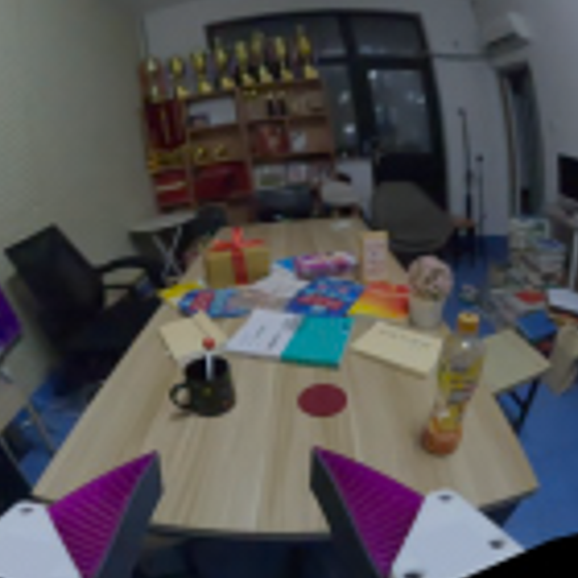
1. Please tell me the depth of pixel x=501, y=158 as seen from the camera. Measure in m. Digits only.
3.318
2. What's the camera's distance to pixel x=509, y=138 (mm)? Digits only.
3176
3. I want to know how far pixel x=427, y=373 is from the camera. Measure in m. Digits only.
0.686
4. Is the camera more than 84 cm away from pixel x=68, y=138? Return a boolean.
true
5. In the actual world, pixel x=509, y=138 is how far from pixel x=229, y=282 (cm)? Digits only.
378.1
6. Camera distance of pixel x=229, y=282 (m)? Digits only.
1.192
